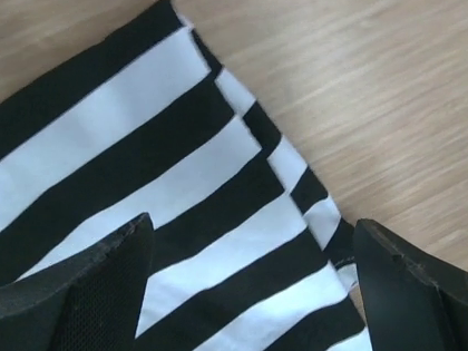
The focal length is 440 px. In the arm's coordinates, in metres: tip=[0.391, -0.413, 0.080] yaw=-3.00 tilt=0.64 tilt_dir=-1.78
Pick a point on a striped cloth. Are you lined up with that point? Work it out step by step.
Striped cloth: at (254, 339)
Going straight down, the gripper lands at: (235, 188)
Offset right in the image ≈ 0.005 m
Offset up in the image ≈ -0.069 m
Image right, in the arm's axes = (cos(yaw), sin(yaw)) = (cos(-3.00), sin(-3.00)) = (-0.990, -0.141)
Image up, in the arm's axes = (-sin(yaw), cos(yaw)) = (0.141, -0.990)
Move = offset right × image right + offset up × image up = 0.005 × (-0.990, -0.141) + (-0.069) × (0.141, -0.990) = (-0.015, 0.068) m
Goal = tip + move = (0.391, -0.413) + (-0.015, 0.068) = (0.376, -0.345) m
Length of the move = √((-0.015)² + 0.068²) = 0.070 m
Lined up (within 0.02 m)? 0.070 ≥ 0.02, so no
